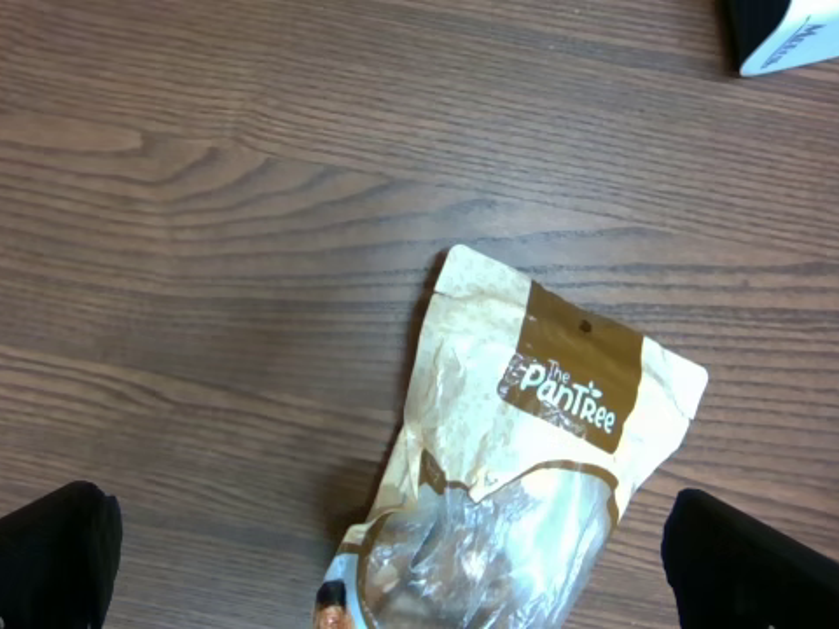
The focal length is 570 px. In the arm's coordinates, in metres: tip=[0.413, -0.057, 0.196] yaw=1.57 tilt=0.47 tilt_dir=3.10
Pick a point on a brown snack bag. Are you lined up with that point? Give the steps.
Brown snack bag: pixel (551, 399)
Spot straight below the gripper: (371, 386)
Offset right in the picture ~ 0.082 m
Offset up in the picture ~ -0.002 m
Picture right, in the arm's axes = (cos(yaw), sin(yaw)) = (cos(1.57), sin(1.57)) = (0.001, 1.000)
Picture up, in the arm's axes = (-sin(yaw), cos(yaw)) = (-1.000, 0.001)
Move = offset right * picture right + offset up * picture up = 0.082 * (0.001, 1.000) + (-0.002) * (-1.000, 0.001) = (0.002, 0.082) m
New position = tip + move = (0.413, -0.057) + (0.002, 0.082) = (0.415, 0.025) m
Length of the move = sqrt(0.002**2 + 0.082**2) = 0.082 m
Lined up (within 0.02 m)? 0.082 >= 0.02, so no
